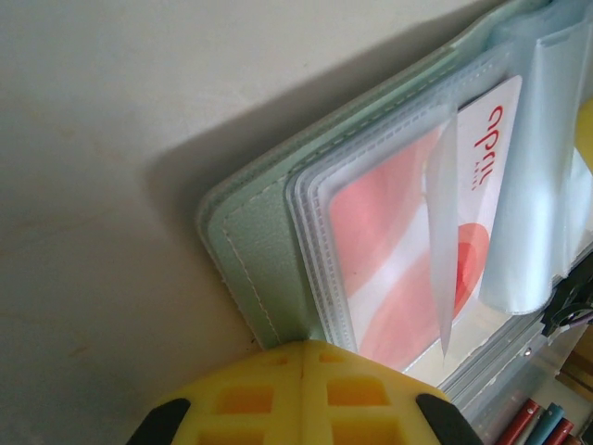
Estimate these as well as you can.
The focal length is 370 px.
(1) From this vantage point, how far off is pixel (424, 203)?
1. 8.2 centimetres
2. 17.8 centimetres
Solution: 1
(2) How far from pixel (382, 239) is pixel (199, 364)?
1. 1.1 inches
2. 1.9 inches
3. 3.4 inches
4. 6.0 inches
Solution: 2
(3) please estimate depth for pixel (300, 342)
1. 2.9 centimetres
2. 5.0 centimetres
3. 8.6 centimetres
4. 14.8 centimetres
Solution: 3
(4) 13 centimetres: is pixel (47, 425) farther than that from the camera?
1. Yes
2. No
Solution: 2
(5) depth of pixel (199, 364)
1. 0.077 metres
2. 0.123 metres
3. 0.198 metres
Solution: 1
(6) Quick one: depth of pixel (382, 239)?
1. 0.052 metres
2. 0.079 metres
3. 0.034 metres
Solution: 2
